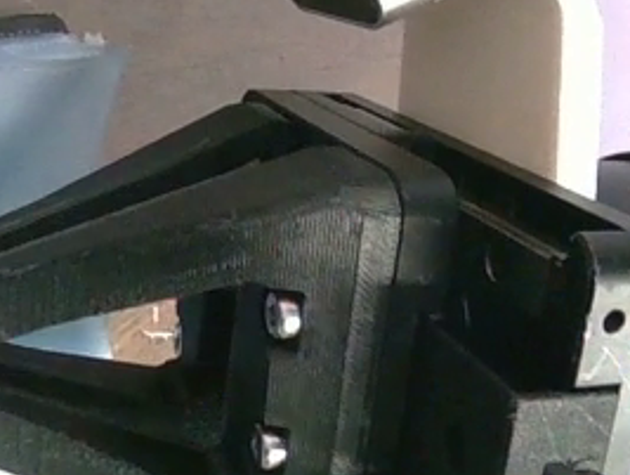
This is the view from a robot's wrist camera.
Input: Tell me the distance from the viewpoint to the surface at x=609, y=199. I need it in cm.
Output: 15.9 centimeters
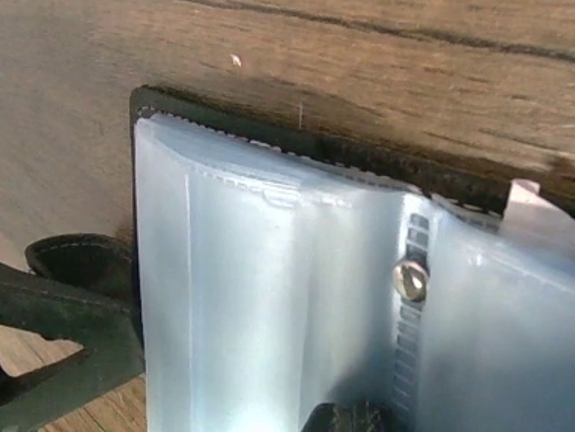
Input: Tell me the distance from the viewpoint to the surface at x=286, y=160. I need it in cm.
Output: 9.1 centimeters
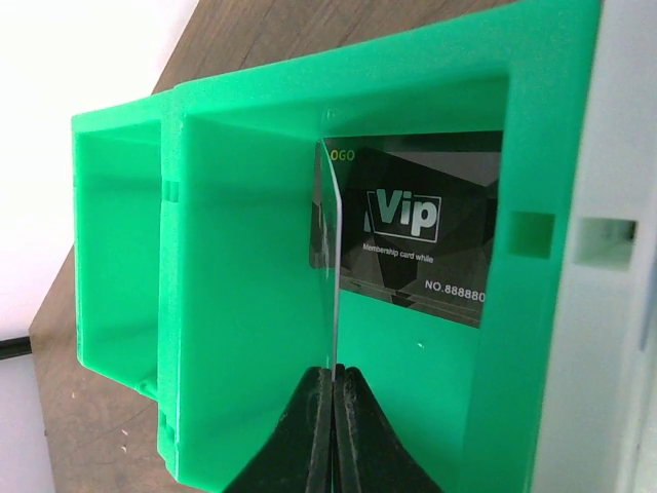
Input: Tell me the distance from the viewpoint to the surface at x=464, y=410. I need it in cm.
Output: 15.0 centimeters
